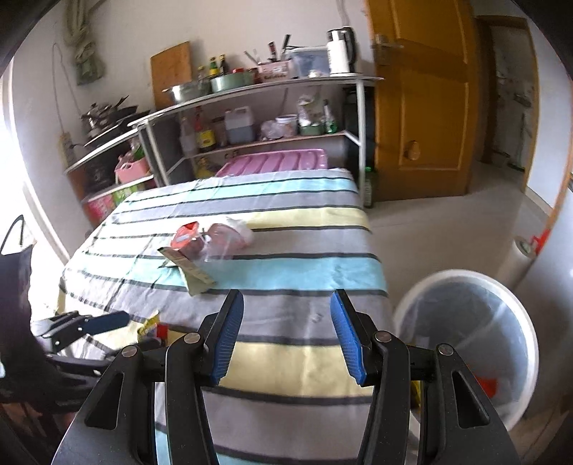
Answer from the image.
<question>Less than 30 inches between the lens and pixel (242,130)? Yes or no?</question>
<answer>no</answer>
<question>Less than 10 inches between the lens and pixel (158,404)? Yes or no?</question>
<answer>yes</answer>
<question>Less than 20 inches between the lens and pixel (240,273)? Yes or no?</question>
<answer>yes</answer>
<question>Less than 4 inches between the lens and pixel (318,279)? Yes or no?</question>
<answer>no</answer>
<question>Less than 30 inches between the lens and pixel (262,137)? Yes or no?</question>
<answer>no</answer>
